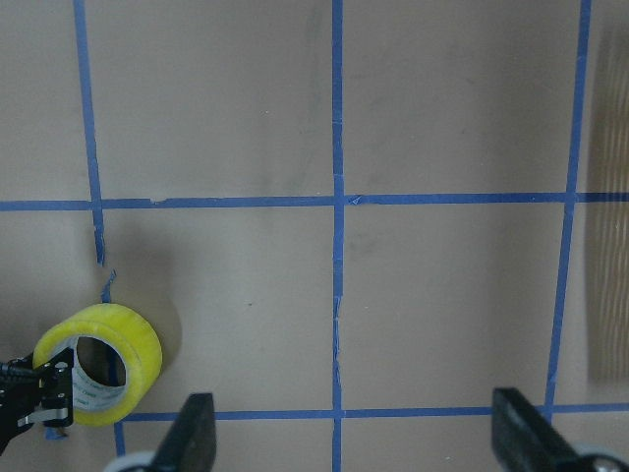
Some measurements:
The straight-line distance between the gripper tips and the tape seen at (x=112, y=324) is three hundred sixty-two millimetres.
